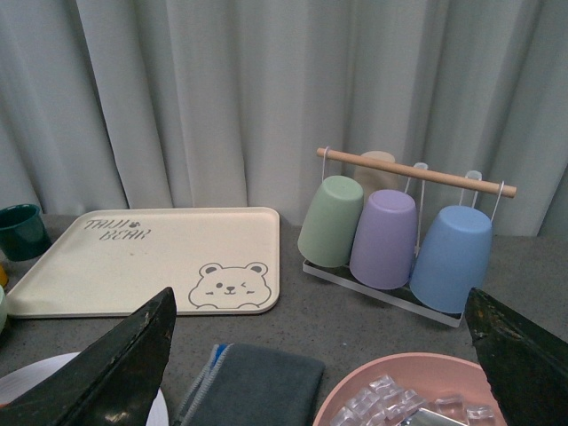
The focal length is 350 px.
direction to move the cup stand at (401,297) to reach the plate at (19,382), left or right: left
Sliding the cup stand at (401,297) over to the plate at (19,382) would move it in the image in this vertical direction: down.
